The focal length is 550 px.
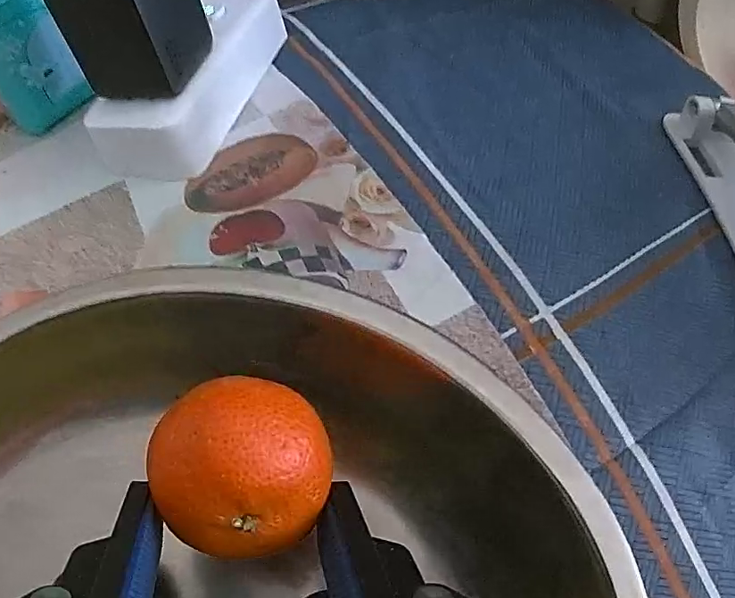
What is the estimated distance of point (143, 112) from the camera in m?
0.188

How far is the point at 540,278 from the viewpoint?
0.173 metres

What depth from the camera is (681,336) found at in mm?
160

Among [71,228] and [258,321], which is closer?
[258,321]

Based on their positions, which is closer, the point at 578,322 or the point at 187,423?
the point at 187,423

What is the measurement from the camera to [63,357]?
13.7 cm

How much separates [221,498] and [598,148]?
19.5cm

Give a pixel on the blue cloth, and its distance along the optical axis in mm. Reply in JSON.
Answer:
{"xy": [549, 120], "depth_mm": 216}

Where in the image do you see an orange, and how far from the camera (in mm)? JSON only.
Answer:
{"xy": [239, 465], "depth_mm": 94}

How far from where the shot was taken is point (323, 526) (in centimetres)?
10.5

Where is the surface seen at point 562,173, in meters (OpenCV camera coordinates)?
(0.077, -0.048, 0.199)

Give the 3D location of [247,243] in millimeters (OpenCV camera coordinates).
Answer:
(-41, -19, 184)

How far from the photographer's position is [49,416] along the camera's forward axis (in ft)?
0.459

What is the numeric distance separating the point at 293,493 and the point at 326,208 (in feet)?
0.381

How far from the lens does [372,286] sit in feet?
0.565

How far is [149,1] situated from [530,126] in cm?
15.2

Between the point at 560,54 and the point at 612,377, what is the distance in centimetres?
17.1

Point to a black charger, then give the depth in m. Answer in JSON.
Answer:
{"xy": [126, 8], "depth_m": 0.150}

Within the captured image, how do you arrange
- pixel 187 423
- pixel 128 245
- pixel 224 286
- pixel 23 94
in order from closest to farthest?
pixel 187 423 → pixel 224 286 → pixel 128 245 → pixel 23 94

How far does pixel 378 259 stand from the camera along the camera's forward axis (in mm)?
178
